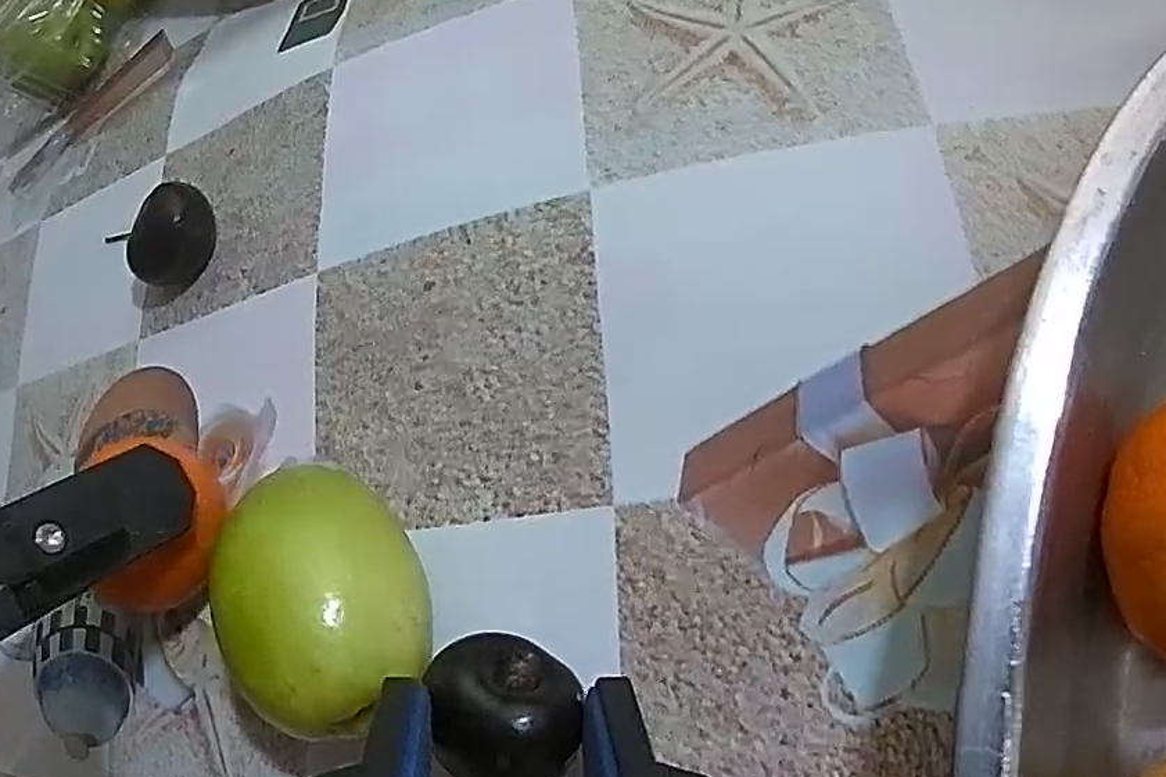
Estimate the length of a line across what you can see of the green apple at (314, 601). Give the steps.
Real size ~ 3.8 cm
Edge pixels: (235, 681), (396, 519)
Apparent size = sqrt((396 - 235)**2 + (681 - 519)**2) = 228 px
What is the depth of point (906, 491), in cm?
11.7
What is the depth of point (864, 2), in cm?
13.5
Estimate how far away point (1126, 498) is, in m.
0.08
